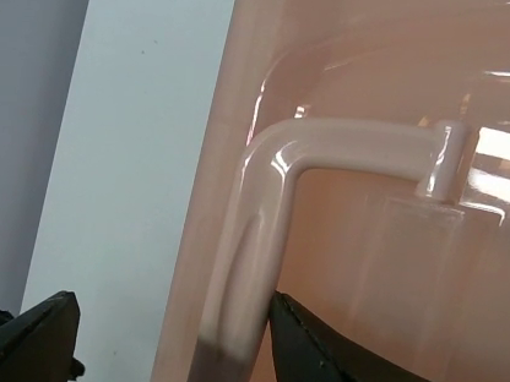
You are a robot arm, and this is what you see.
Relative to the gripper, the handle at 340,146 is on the right.
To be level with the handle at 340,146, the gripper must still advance 1.1 inches.
